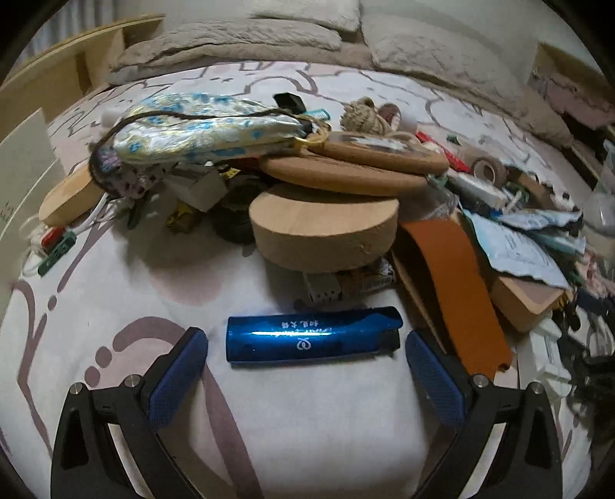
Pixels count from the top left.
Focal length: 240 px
From the lens, the shiny blue lighter at (313, 337) is about 9.6 centimeters away.
The picture puts the spot at pixel (242, 253) at a depth of 12.9 centimeters.
The picture puts the thick wooden disc at (323, 226) at a depth of 8.1 centimeters.
Relative to the camera, the orange leather strip at (453, 283) sits at a depth of 9.2 centimeters.
From the viewpoint of this photo, the spot at pixel (217, 309) is 10.9 centimeters away.
The spot at pixel (380, 135) has a depth from the camera of 18.9 centimeters.
Of the spot at pixel (426, 346) and the spot at pixel (234, 192), the more distant from the viewpoint is the spot at pixel (234, 192).
